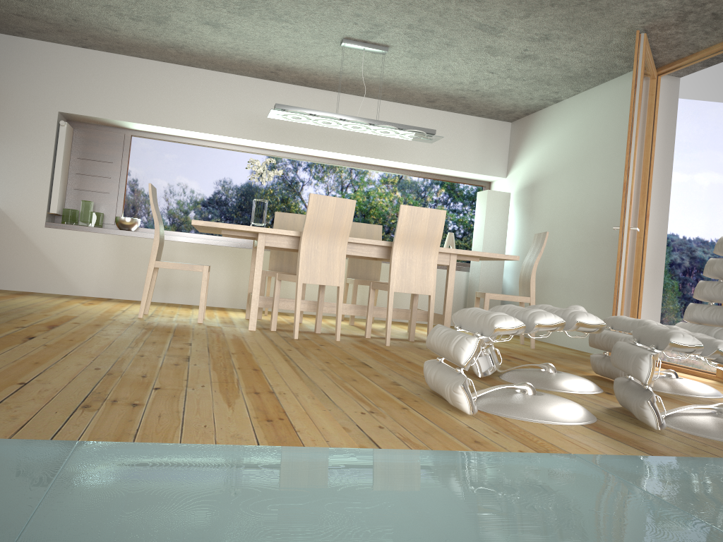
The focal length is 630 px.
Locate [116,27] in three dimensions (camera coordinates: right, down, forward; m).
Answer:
(-2.17, -1.99, 5.54)

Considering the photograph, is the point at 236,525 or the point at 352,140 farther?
the point at 352,140

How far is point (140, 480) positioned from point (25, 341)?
2063mm

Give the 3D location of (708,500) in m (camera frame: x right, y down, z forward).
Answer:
(0.90, 0.64, 1.62)

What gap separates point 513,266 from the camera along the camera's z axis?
22.9 ft

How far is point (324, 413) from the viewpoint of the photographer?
216 cm

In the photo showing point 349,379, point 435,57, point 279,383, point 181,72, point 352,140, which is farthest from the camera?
point 352,140

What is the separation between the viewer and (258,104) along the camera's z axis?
6645 mm

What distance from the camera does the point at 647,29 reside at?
450 cm

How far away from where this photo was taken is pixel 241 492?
135 cm

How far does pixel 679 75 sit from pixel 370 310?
3331mm

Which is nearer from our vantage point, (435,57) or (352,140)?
(435,57)

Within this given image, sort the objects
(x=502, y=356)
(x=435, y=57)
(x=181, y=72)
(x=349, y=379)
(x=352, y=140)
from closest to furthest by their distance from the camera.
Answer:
(x=349, y=379), (x=502, y=356), (x=435, y=57), (x=181, y=72), (x=352, y=140)

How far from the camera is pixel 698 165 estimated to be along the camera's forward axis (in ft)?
58.8

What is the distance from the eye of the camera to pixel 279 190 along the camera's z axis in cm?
712

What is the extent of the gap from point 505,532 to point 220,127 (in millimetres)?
5867

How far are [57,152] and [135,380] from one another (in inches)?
180

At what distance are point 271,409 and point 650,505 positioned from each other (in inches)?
46.9

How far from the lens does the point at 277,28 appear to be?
5.19 meters

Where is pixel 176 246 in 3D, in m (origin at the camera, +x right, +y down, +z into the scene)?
(-1.90, -0.06, 6.42)

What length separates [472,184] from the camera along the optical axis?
7.72 meters

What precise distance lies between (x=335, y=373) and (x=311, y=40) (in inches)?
133

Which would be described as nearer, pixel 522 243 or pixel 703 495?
pixel 703 495
